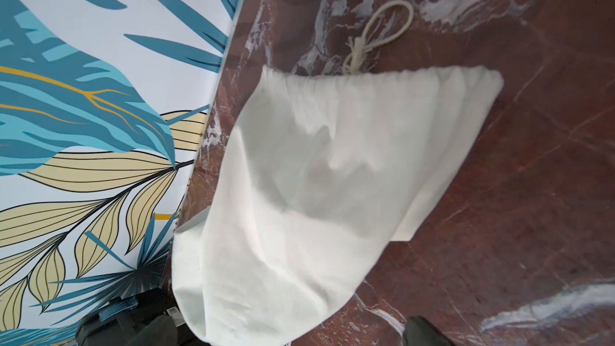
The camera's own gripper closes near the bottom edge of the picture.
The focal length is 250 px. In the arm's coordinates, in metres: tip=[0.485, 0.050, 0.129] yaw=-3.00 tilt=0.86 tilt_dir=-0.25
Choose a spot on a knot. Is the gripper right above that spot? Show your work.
Knot: at (359, 48)
Spot straight below the gripper: (410, 247)
Gap right in the picture ≈ -0.039 m
Gap up in the picture ≈ 0.125 m
Picture right, in the arm's axes = (cos(yaw), sin(yaw)) = (cos(-3.00), sin(-3.00)) = (-0.990, -0.141)
Picture up, in the arm's axes = (-sin(yaw), cos(yaw)) = (0.141, -0.990)
Move = gap right × picture right + gap up × picture up = -0.039 × (-0.990, -0.141) + 0.125 × (0.141, -0.990) = (0.056, -0.118) m
New position = tip + move = (0.485, 0.050) + (0.056, -0.118) = (0.541, -0.068) m
Distance to move = √(0.056² + (-0.118)²) = 0.131 m
Lined up (within 0.02 m)? 0.131 ≥ 0.02, so no
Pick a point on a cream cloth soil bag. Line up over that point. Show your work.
Cream cloth soil bag: at (347, 150)
Spot straight below the gripper: (410, 247)
Gap right in the picture ≈ -0.009 m
Gap up in the picture ≈ 0.062 m
Picture right, in the arm's axes = (cos(yaw), sin(yaw)) = (cos(-3.00), sin(-3.00)) = (-0.990, -0.141)
Picture up, in the arm's axes = (-sin(yaw), cos(yaw)) = (0.141, -0.990)
Move = gap right × picture right + gap up × picture up = -0.009 × (-0.990, -0.141) + 0.062 × (0.141, -0.990) = (0.018, -0.060) m
New position = tip + move = (0.485, 0.050) + (0.018, -0.060) = (0.503, -0.010) m
Distance to move = √(0.018² + (-0.060)²) = 0.063 m
Lined up before the move (within 0.02 m)? 0.063 ≥ 0.02, so no
